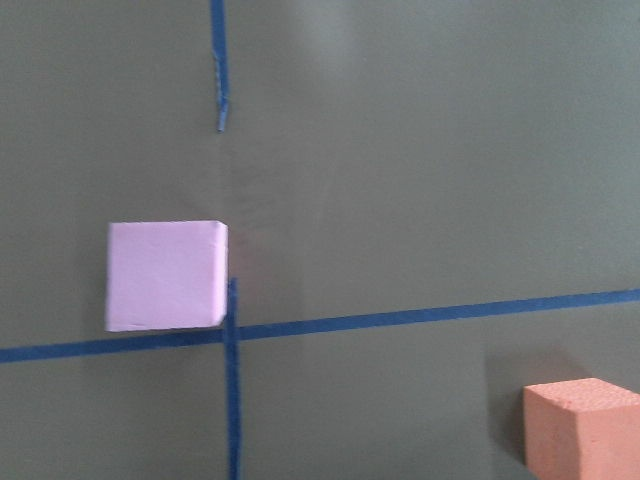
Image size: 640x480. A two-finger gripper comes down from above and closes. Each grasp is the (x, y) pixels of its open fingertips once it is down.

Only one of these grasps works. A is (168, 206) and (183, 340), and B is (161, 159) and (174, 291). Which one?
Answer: A

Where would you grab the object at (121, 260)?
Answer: [[106, 276], [242, 270]]

